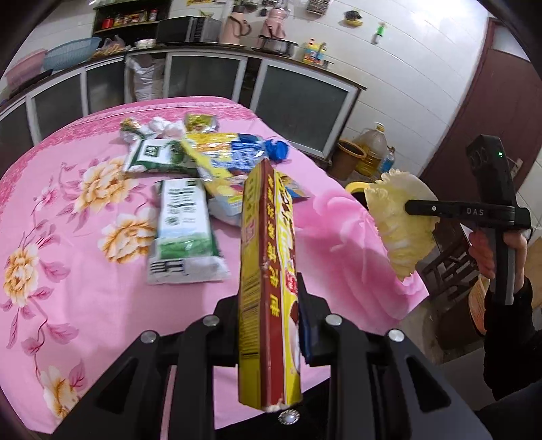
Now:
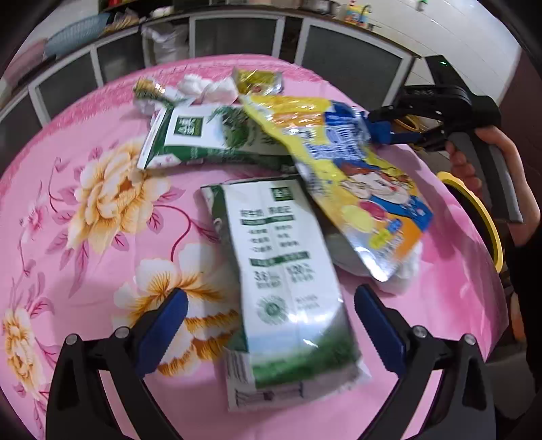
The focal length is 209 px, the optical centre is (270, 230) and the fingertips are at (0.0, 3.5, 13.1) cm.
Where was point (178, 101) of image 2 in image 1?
[148, 135]
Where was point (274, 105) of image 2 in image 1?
[199, 139]
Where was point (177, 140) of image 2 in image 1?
[145, 158]
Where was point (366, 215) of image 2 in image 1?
[231, 189]
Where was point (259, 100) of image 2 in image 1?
[191, 136]
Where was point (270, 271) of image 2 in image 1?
[175, 208]
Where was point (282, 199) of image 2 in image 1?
[191, 185]
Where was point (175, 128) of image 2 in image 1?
[144, 152]
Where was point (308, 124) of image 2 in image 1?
[219, 149]
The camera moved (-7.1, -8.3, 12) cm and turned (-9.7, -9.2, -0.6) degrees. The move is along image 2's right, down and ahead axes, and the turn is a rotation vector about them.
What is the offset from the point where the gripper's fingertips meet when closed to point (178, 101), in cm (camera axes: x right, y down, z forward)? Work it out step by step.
Same point in image 1: (148, 135)
Lens distortion: too large to triangulate
Depth: about 21.1 cm
Right of the camera: about -11.9 cm
Down from the camera: about -16.5 cm
From the fingertips = (right, down, depth) - fingertips = (-11.9, -16.5, 21.1) - (0.0, 3.5, 13.1) = (-11.9, -20.0, 8.0) cm
Between the fingers? no
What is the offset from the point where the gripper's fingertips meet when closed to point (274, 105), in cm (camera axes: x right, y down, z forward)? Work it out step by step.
Same point in image 1: (199, 139)
Lens distortion: too large to triangulate
Depth: about 16.9 cm
Right of the camera: about 0.3 cm
Down from the camera: about -11.5 cm
From the fingertips = (right, down, depth) - fingertips = (0.3, -11.5, 16.9) - (0.0, 3.5, 13.1) = (0.3, -15.0, 3.8) cm
Between the fingers? no
